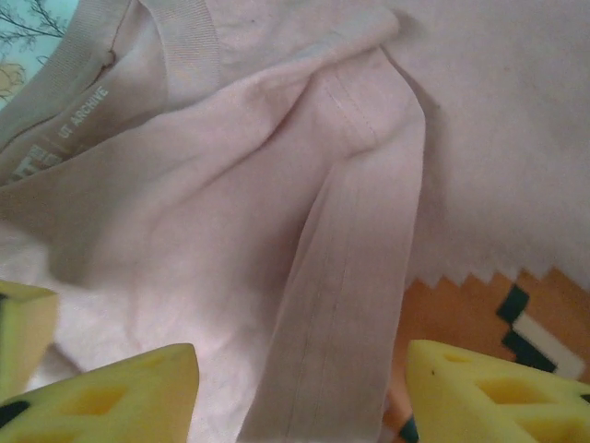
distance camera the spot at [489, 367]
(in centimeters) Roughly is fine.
7 centimeters.
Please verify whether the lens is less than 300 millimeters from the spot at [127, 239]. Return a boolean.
True
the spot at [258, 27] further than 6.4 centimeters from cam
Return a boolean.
True
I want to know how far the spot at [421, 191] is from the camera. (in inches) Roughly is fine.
5 inches.
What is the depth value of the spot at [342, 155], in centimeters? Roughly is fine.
14 centimeters.
